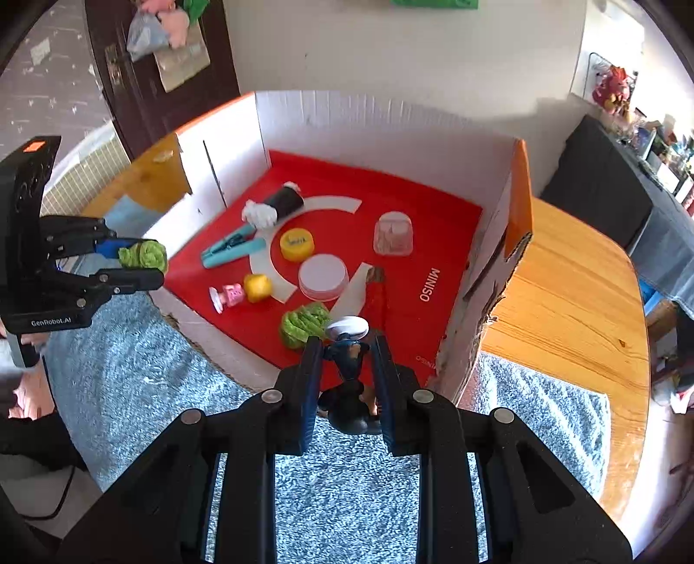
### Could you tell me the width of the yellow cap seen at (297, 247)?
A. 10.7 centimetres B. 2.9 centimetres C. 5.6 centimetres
B

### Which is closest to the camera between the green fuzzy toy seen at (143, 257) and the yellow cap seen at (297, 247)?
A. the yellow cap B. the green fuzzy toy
B

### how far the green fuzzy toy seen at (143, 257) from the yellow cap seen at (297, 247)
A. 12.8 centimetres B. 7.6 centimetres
A

